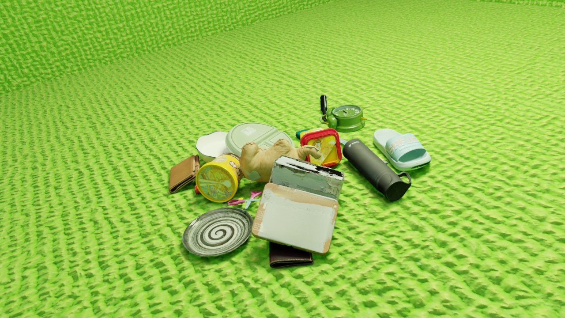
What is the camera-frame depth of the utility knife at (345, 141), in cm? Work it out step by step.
Edges: (339, 139), (387, 163)
True size across the view: about 16.4 cm
Size in the image = sqrt((387 - 339)^2 + (163 - 139)^2) = 54 px
Focal length: about 410 px
Distance = focal length * true size / size in the image = 410 * 16.4 / 54 = 124.5 cm
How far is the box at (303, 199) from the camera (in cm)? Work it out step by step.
Edges: (307, 161), (285, 245)
True size across the view: about 20.5 cm
Size in the image = sqrt((307 - 285)^2 + (245 - 161)^2) = 87 px
Distance = focal length * true size / size in the image = 410 * 20.5 / 87 = 96.6 cm
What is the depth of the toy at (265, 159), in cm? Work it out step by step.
Edges: (239, 163), (321, 154)
True size across the view: about 22.9 cm
Size in the image = sqrt((321 - 239)^2 + (163 - 154)^2) = 82 px
Distance = focal length * true size / size in the image = 410 * 22.9 / 82 = 114.5 cm
